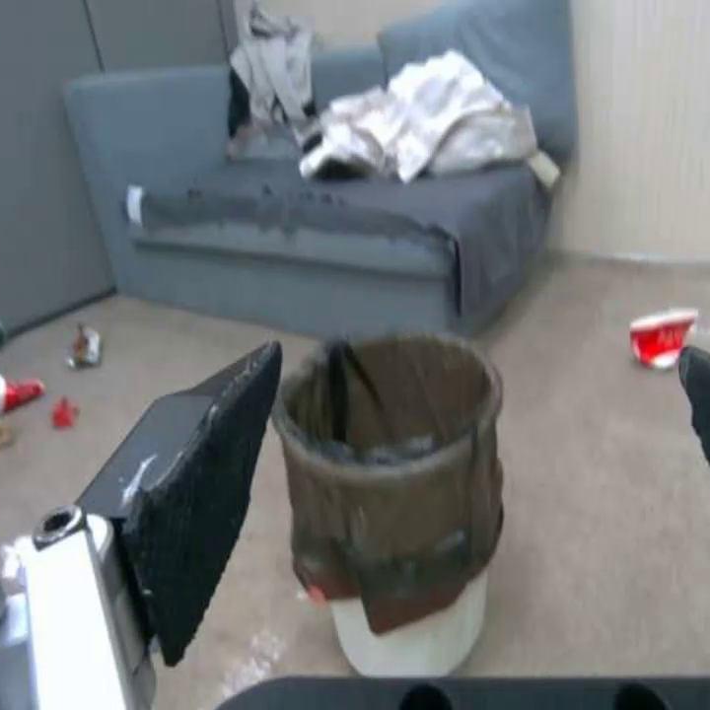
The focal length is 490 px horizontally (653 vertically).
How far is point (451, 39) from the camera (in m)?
1.509
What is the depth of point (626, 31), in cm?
142.9
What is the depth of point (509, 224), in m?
1.222
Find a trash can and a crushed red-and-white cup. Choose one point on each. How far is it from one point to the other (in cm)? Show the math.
Trash can: pixel (385, 422), depth ≈ 67.3 cm
Crushed red-and-white cup: pixel (661, 333), depth ≈ 105.3 cm
Offset across the image ≈ 56.9 cm
Depth offset = 105.3 − 67.3 = 38.0 cm
Straight-line distance = √(offset across the image² + depth offset²) = √(56.9² + 38.0²) = 68.4 cm
